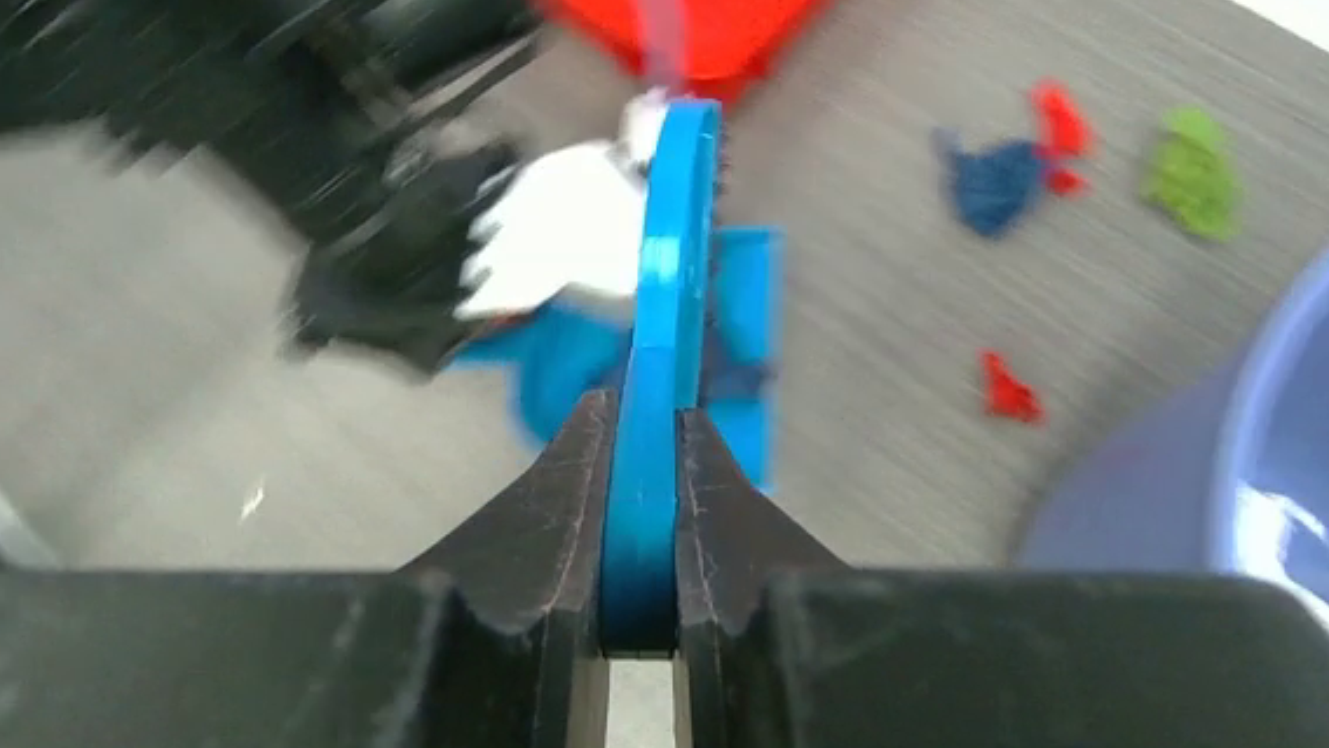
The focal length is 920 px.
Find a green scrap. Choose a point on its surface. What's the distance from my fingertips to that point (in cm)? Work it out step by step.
Where the fingertips would meet: pixel (642, 419), depth ≈ 14.9 cm
Green scrap: pixel (1189, 170), depth ≈ 49.3 cm
Ahead = object depth − fingertip depth = 49.3 − 14.9 = 34.4 cm
Right of the fingertips ≈ 28.9 cm
Down from the fingertips ≈ -9.3 cm
Straight-line distance = √(ahead² + right² + down²) = √(34.4² + 28.9² + (-9.3)²) = 45.9 cm
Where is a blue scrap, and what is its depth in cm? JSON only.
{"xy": [990, 179], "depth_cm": 50.3}
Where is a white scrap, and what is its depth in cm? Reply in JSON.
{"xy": [544, 228], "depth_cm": 32.1}
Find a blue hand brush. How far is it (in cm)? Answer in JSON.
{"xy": [669, 249], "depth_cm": 15.6}
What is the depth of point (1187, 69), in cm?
53.7
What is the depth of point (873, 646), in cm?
3.3
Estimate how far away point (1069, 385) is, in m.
0.484
